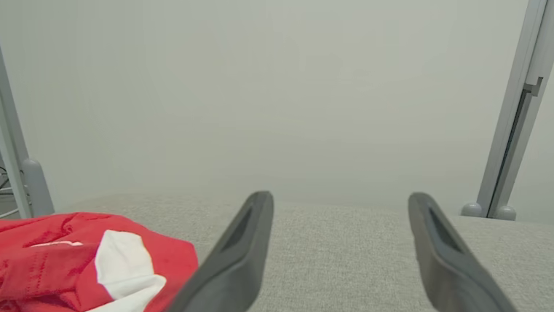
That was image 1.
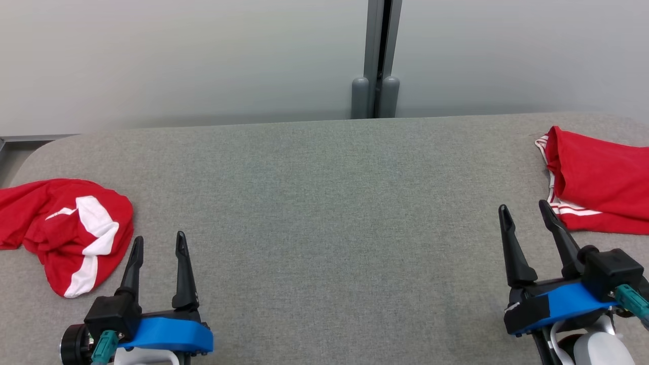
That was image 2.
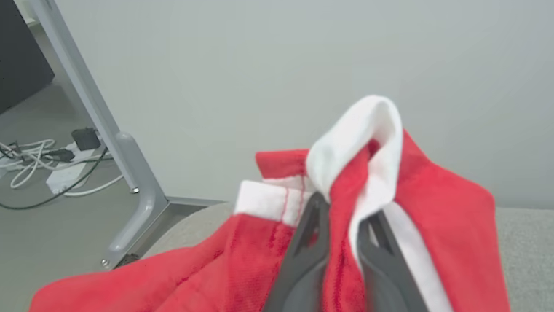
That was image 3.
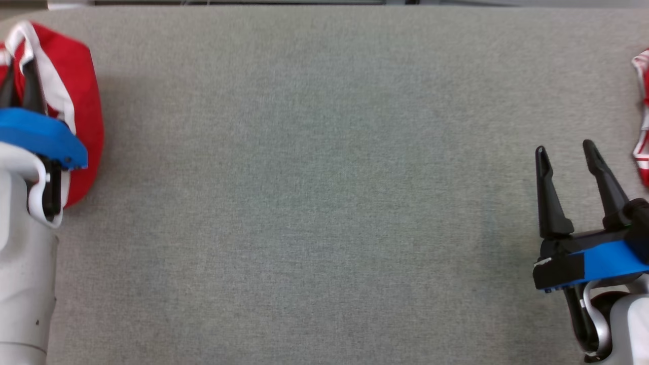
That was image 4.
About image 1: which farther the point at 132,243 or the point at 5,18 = The point at 5,18
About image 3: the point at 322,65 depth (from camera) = 52.4 cm
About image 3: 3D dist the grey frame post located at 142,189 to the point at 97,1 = 38.7 cm
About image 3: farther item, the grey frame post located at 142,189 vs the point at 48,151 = The point at 48,151
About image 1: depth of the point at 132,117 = 78.4 cm
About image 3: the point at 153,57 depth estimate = 63.3 cm
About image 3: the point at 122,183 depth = 108.7 cm
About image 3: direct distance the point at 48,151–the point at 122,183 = 26.7 cm
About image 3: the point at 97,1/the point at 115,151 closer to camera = The point at 97,1
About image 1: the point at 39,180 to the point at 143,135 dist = 28.9 cm
